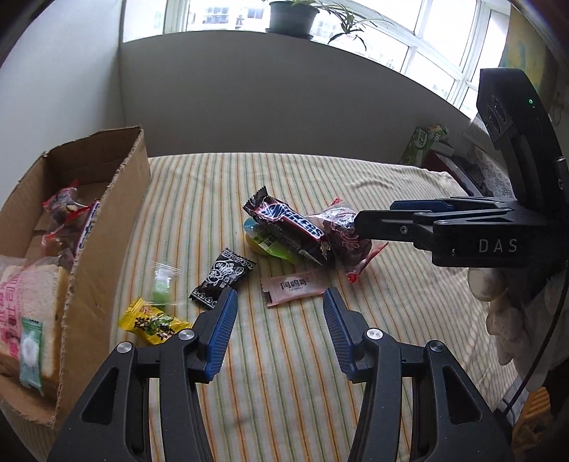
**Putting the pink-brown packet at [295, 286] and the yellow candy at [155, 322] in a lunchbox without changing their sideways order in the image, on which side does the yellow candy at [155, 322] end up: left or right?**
left

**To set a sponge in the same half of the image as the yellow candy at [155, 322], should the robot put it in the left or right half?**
left

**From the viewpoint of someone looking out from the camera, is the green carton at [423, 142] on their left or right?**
right

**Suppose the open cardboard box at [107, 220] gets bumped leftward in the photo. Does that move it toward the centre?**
no

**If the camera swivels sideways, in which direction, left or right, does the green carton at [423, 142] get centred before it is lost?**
right

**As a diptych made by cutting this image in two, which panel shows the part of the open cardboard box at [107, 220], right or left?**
left

